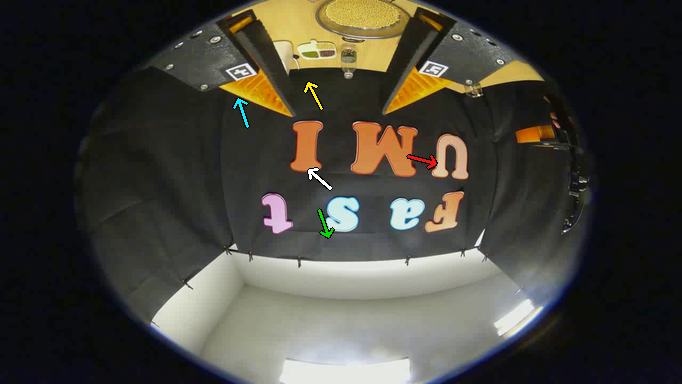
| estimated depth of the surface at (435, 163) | 792 millimeters. |
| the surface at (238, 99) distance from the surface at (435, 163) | 1159 millimeters. |
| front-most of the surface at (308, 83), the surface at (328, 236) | The surface at (308, 83). |
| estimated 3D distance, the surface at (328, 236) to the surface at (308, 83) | 971 millimeters. |
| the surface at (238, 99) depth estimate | 722 millimeters. |
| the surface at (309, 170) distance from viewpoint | 854 millimeters. |
